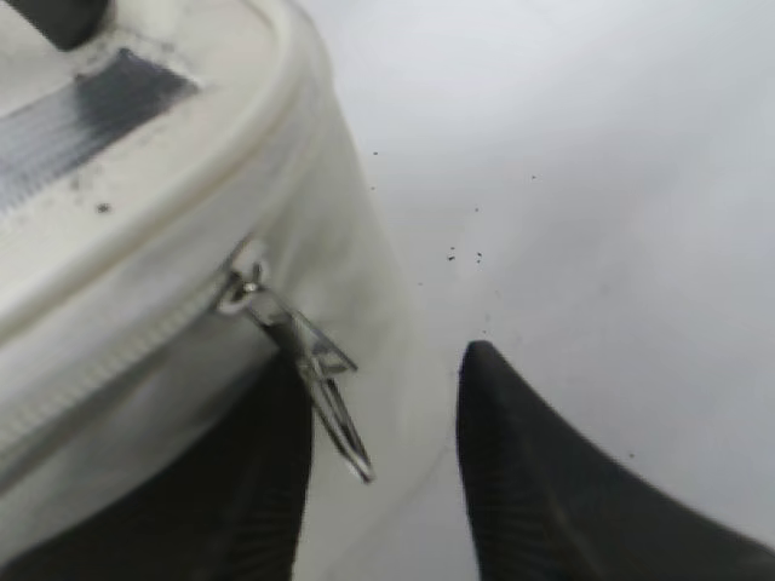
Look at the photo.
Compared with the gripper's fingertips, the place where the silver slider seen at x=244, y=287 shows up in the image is higher.
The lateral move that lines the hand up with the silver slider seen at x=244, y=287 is 0.02 meters left.
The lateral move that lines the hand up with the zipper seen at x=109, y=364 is 0.03 meters left.
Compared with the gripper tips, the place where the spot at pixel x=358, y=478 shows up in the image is lower.
